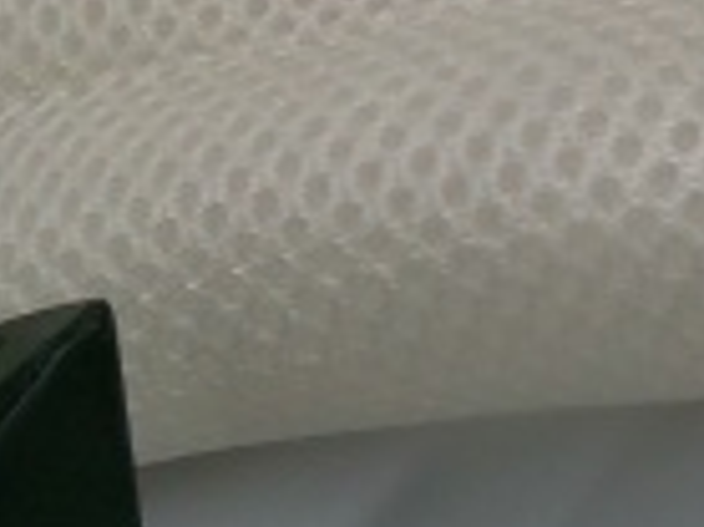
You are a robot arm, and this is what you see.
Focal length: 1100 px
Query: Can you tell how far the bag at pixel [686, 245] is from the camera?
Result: 92mm
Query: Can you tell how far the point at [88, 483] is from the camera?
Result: 88mm
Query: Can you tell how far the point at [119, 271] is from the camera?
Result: 111mm
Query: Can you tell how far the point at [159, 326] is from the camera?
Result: 112mm
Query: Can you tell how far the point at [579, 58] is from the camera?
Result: 102mm
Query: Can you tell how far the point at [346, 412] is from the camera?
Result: 126mm
